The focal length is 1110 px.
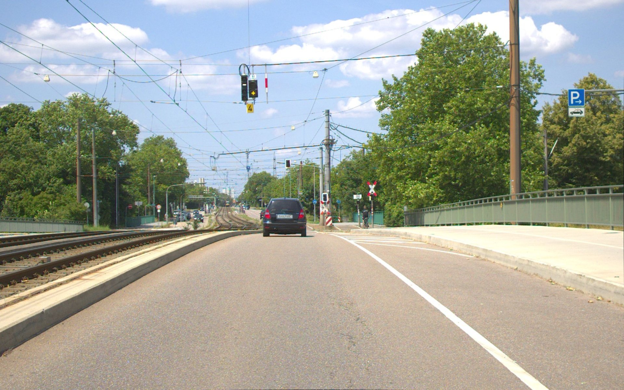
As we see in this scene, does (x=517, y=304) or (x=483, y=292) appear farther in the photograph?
(x=483, y=292)

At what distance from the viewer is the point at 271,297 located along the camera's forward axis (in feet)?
49.3

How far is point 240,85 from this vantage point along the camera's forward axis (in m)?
47.2

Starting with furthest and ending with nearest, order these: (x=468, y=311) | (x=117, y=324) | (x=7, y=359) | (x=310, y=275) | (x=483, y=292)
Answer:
1. (x=310, y=275)
2. (x=483, y=292)
3. (x=468, y=311)
4. (x=117, y=324)
5. (x=7, y=359)

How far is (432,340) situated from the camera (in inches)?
425

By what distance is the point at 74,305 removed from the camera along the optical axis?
40.9 feet

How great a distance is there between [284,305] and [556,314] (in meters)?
3.34

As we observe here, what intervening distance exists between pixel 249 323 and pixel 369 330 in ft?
4.40

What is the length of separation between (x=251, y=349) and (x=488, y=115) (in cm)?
7115

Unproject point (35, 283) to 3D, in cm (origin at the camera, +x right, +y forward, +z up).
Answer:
(-383, 1554, -128)

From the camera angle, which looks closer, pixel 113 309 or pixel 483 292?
pixel 113 309

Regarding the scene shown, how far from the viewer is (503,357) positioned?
9.73 m

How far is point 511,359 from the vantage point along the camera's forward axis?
953 centimetres

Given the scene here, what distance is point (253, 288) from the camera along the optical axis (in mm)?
16352

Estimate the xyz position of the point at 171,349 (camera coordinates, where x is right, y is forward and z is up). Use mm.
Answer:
(-1262, 10161, -1437)

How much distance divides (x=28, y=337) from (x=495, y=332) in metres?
4.64

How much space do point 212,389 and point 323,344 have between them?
251 cm

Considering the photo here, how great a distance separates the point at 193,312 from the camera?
43.0 feet

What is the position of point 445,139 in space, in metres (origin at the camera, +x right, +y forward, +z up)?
(9.02, 74.17, 3.38)

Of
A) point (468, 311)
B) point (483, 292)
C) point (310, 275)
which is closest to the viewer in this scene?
point (468, 311)

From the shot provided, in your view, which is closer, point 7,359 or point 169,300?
point 7,359

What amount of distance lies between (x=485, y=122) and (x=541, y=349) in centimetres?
6849

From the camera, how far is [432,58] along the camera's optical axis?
3113 inches
